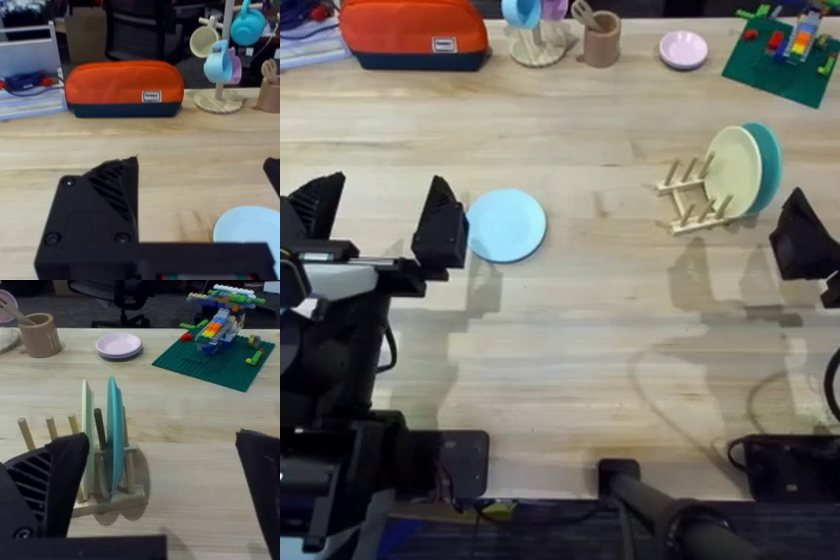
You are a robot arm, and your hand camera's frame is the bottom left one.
range the rack near (x=87, y=492) to the cream plate near (x=88, y=411)	7.6 centimetres
farther from viewpoint the cream plate near (x=88, y=411) vs the spot at (x=64, y=418)	the spot at (x=64, y=418)
lens-to-rack near (x=87, y=492) distance	30.2 centimetres
